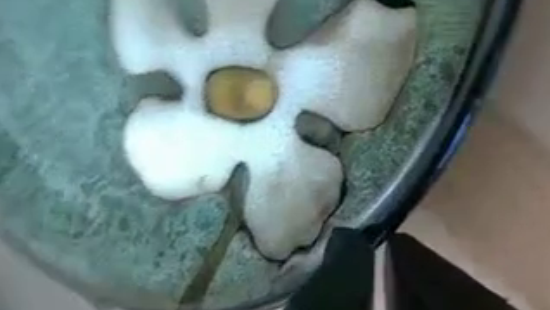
In this image, the depth of pixel (398, 260) is roughly 9.0 cm.
Out of pixel (424, 118) and pixel (424, 226), the one further from the camera is pixel (424, 226).
When pixel (315, 108) and pixel (140, 210) are compared by distance to the camera, the closer is pixel (315, 108).
From the viewpoint of this photo, pixel (201, 271) is 14.5 cm away.
Pixel (454, 215) sits 12.1 cm from the camera.
In the real scene, pixel (424, 226) and pixel (201, 271) are separated by 5.8 cm, point to point.
